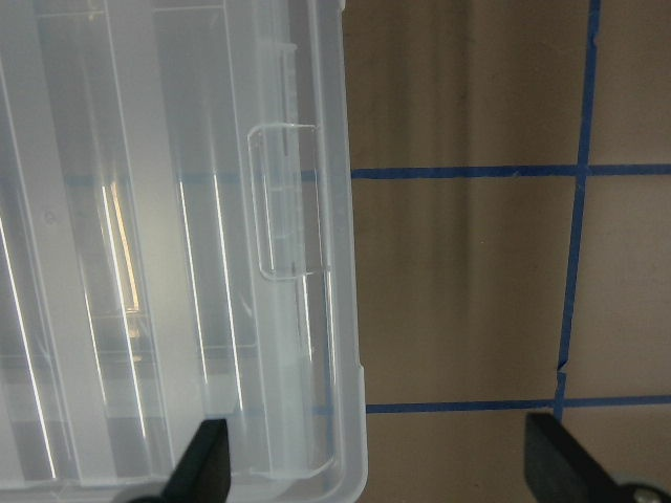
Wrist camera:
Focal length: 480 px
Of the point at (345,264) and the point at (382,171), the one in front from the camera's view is the point at (345,264).
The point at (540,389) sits 0.50 meters from the camera.
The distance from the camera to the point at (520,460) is 0.52 meters.
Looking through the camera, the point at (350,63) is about 0.43 meters away.
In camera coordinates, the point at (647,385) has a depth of 0.51 meters.
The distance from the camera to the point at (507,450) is 0.52 meters.
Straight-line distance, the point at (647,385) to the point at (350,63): 0.44 meters.
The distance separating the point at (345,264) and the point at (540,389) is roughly 0.33 meters.
